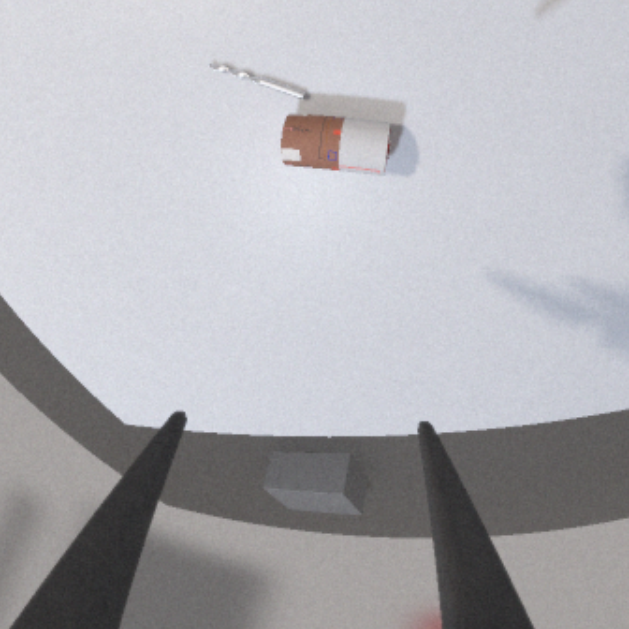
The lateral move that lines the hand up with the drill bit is 41 millimeters left.
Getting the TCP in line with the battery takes 7 millimeters right and 52 millimeters up.
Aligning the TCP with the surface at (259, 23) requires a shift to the left.
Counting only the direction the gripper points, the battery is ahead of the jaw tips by 153 millimeters.
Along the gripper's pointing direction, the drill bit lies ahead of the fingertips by 180 millimeters.
